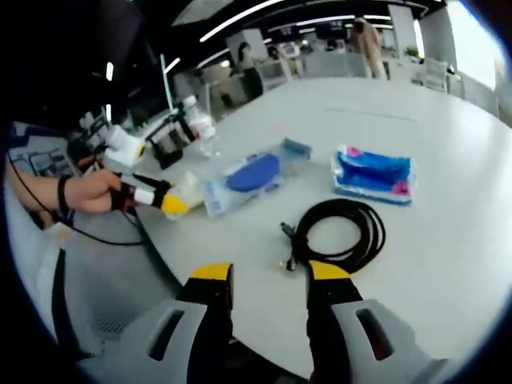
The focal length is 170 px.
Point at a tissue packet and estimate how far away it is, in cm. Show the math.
Location: (222, 199)
Opposite edges: (204, 199), (311, 149)
Size in pixels = sqrt((311 - 204)^2 + (199 - 149)^2) = 118 px
True size ≈ 20.6 cm
Depth = focal length * true size / size in pixels = 170 * 20.6 / 118 = 29.7 cm
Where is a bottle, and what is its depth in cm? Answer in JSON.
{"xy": [200, 122], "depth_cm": 37.1}
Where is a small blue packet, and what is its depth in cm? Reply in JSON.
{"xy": [369, 175], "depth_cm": 22.4}
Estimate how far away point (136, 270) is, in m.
0.233
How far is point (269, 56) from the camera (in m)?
2.197
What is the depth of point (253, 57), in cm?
280.7
